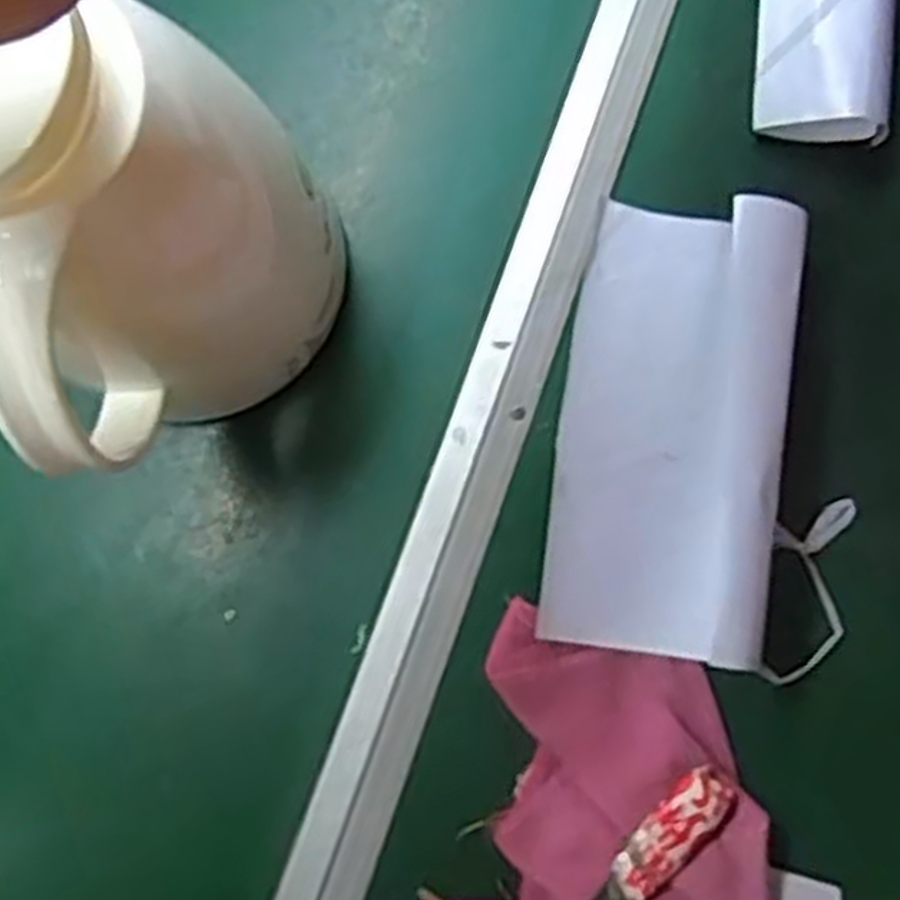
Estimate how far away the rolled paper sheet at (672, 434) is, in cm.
55.5
